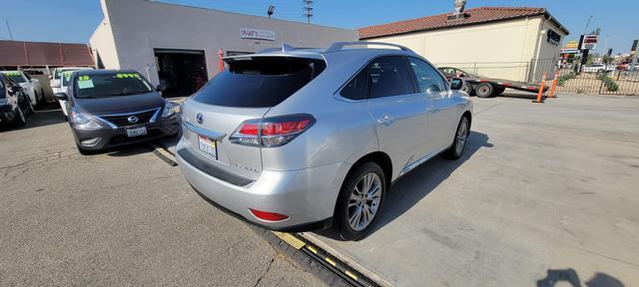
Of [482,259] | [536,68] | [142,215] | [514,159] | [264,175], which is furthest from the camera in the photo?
[536,68]

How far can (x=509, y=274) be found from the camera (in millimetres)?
2111

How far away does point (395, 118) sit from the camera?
8.54 ft

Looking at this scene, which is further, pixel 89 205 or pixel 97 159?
pixel 97 159

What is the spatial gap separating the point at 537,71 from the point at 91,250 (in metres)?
25.4

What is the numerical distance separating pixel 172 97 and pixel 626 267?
1702cm

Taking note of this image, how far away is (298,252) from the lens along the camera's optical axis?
2408 millimetres

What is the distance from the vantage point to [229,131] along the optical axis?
2.03 m

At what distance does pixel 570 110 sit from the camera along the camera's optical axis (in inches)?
381

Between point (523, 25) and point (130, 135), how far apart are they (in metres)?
23.1

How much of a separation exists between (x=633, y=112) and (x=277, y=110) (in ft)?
41.9

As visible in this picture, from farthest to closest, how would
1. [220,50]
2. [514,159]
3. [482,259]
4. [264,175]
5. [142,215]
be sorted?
[220,50] > [514,159] > [142,215] > [482,259] > [264,175]

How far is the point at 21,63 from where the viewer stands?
20.0m

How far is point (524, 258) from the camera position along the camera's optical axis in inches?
89.7

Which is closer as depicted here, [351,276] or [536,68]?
[351,276]

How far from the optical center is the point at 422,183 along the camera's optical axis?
3643 mm

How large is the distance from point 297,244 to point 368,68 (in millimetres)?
1691

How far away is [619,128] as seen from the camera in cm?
686

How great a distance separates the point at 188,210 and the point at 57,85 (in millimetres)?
9758

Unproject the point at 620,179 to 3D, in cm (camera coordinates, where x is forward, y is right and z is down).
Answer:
(382, 408, 49)

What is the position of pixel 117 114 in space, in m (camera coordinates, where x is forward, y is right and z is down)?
(4.63, -3.32, -0.48)

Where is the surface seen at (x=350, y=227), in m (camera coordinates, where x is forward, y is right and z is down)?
(2.39, 0.27, 0.71)

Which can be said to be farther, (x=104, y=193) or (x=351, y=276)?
(x=104, y=193)
